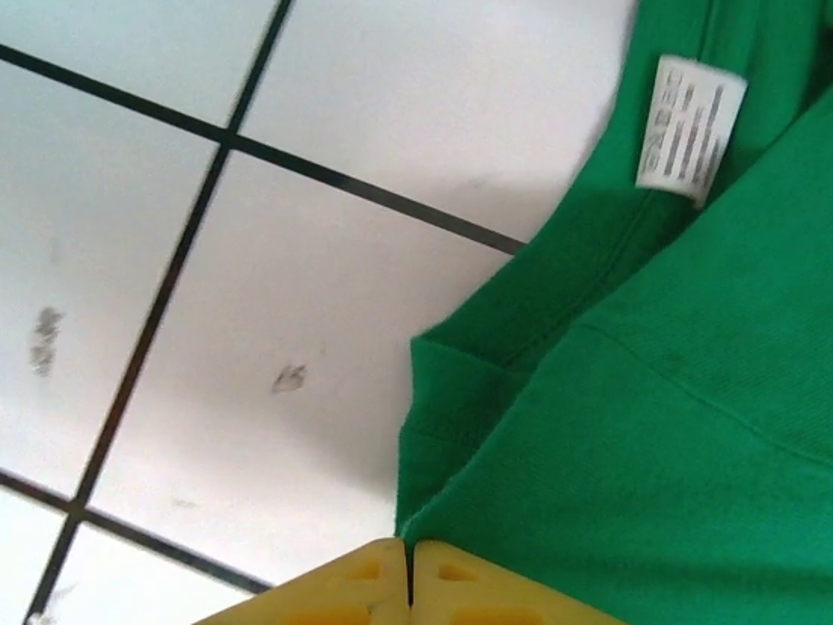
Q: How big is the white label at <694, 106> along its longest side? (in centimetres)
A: About 3.2 cm.
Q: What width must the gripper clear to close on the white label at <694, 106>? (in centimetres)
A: It measures about 1.9 cm.
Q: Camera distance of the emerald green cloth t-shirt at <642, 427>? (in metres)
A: 0.135 m or so.
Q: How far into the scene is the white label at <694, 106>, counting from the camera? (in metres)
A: It's roughly 0.141 m from the lens.
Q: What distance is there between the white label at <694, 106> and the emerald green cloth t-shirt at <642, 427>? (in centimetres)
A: Roughly 7.8 cm.
